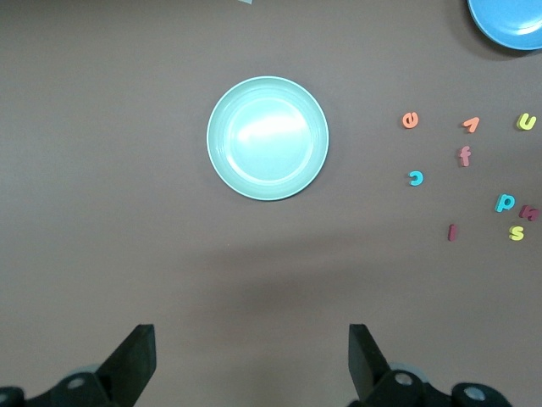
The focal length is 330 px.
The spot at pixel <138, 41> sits 542 millimetres from the camera.
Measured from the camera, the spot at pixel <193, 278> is 585 millimetres away.
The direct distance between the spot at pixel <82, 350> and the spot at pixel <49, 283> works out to 139 millimetres.
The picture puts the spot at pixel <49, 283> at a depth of 592 millimetres.
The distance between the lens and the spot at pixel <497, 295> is 577 millimetres.
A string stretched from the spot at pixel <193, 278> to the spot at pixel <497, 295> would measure 541 millimetres.
